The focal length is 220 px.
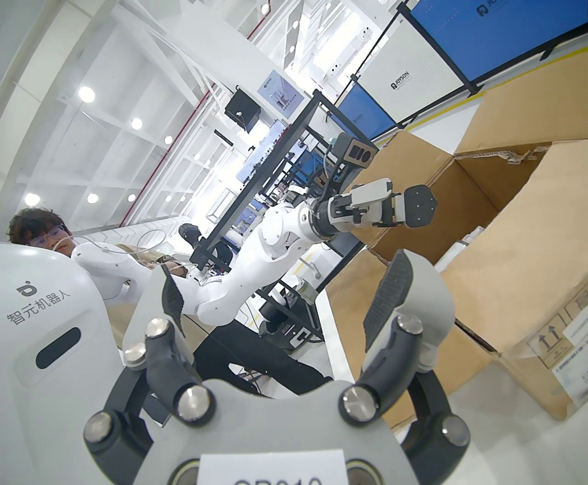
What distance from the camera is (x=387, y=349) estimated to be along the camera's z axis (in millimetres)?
67

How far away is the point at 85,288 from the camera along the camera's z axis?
329 mm

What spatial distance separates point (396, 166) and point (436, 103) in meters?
3.175

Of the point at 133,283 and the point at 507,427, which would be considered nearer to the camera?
the point at 507,427

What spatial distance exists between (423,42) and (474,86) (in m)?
0.710

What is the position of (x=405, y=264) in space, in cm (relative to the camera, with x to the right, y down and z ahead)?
(4.7, 1.0, 8.8)

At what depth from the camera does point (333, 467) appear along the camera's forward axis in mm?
45

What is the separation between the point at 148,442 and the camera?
0.061m

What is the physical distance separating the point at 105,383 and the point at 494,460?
0.504 m

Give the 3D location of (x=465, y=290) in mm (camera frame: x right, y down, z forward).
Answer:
(183, 52, 218)

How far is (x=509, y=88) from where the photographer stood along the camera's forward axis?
0.975 ft

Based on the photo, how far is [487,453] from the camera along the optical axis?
22.5 centimetres

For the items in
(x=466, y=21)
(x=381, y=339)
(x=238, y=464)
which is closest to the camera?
(x=238, y=464)

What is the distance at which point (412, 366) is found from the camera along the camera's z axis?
0.064 meters

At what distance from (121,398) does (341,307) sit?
336 mm

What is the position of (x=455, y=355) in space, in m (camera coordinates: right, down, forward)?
(0.144, 0.099, 0.182)

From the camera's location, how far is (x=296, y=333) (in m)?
1.353

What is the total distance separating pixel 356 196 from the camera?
0.256 meters

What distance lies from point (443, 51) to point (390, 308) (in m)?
3.214

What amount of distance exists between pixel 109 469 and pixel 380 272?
35.1cm

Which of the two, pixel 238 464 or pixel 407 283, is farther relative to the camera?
pixel 407 283

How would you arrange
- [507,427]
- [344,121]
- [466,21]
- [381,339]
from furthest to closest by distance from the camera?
[466,21]
[344,121]
[507,427]
[381,339]

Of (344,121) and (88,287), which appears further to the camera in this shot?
(344,121)
